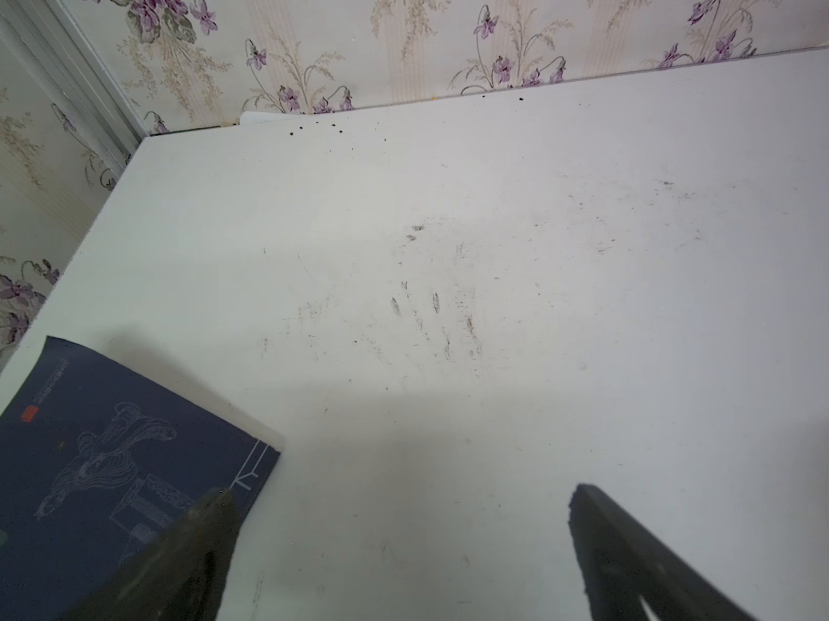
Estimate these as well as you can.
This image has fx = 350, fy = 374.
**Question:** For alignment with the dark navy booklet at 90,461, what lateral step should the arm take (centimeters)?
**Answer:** 15.8 cm left

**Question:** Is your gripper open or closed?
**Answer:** Open

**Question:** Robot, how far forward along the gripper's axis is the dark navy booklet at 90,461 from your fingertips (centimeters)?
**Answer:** approximately 6.0 cm

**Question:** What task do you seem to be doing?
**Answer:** Possibly handling a booklet

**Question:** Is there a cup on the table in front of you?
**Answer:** No

